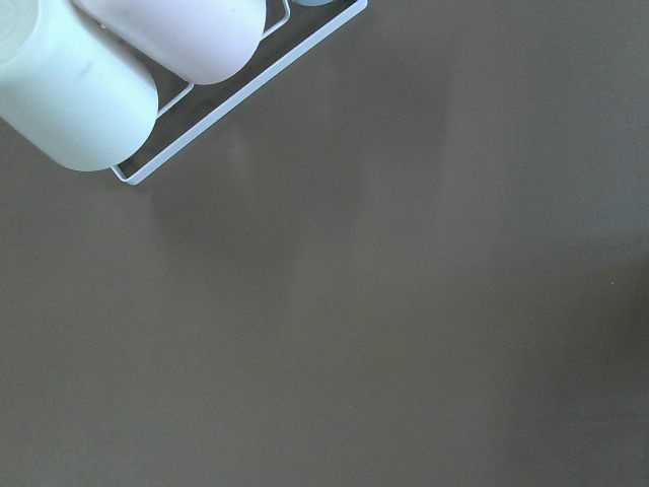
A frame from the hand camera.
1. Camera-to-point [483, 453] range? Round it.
33 cm
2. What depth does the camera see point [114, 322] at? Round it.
35 cm
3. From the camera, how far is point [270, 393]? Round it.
34 cm
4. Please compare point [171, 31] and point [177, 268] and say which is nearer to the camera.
point [171, 31]
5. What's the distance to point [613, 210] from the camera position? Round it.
34 cm
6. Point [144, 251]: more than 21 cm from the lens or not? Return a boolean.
true
